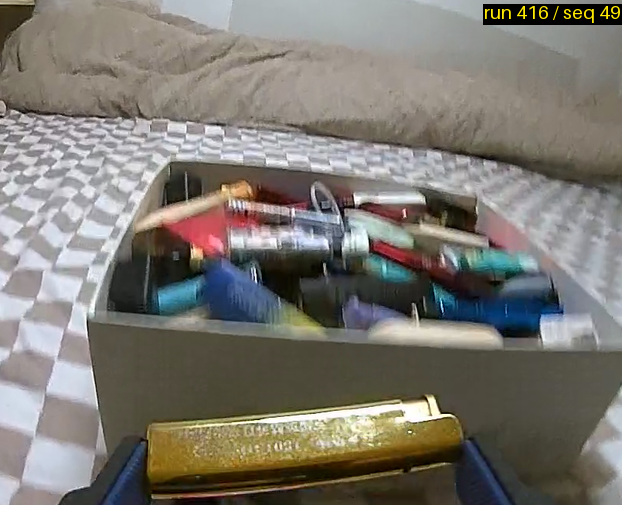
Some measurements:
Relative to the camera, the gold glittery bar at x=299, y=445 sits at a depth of 4.1 inches.
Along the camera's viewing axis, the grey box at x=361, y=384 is 8.1 inches out.
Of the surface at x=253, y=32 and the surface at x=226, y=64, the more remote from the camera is the surface at x=253, y=32.
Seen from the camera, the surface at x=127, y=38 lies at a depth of 38.6 inches.
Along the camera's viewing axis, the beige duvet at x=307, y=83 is 42.9 inches out.
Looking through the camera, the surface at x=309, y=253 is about 10.0 inches away.
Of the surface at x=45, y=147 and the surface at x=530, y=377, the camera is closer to the surface at x=530, y=377.
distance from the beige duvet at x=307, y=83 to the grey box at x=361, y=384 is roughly 39.4 inches
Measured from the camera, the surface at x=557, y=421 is 9.6 inches away.
